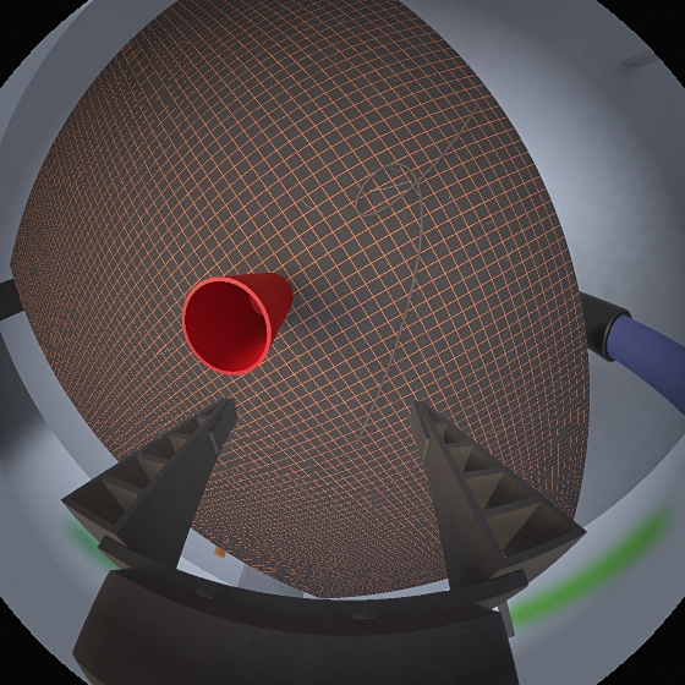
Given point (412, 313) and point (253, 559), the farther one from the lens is point (253, 559).
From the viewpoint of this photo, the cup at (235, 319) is 10 inches away.
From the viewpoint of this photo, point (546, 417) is 13 inches away.
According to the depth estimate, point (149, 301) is 12 inches from the camera.
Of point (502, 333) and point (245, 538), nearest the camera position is point (502, 333).
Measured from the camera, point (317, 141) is 9 inches away.
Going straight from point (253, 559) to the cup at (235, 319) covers 30 inches.
